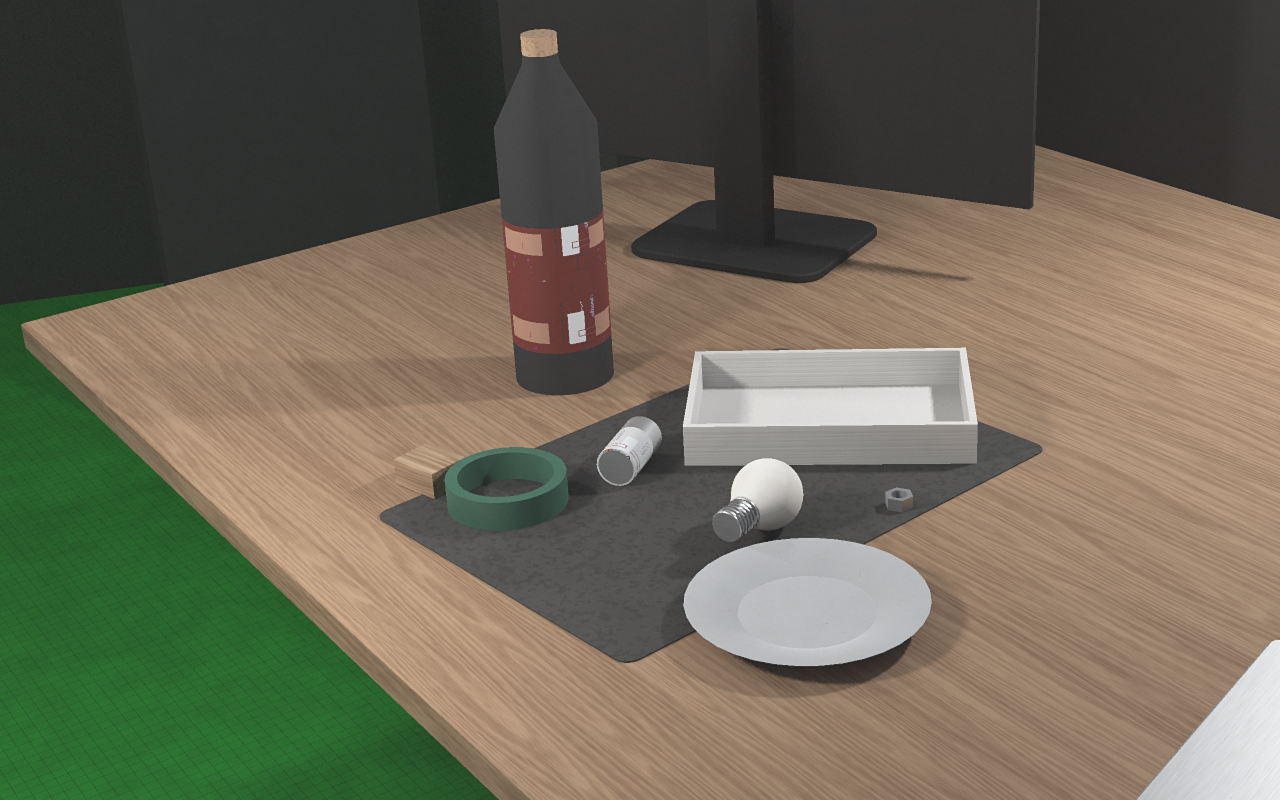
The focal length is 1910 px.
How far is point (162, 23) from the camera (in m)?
2.938
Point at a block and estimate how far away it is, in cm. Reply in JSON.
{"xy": [425, 469], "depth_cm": 150.8}
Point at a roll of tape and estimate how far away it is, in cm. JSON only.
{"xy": [510, 506], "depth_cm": 144.8}
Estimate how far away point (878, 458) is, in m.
1.520
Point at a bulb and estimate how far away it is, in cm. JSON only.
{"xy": [760, 500], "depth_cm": 139.8}
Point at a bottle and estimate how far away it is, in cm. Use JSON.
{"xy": [553, 227], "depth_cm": 161.2}
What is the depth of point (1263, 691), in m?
1.190
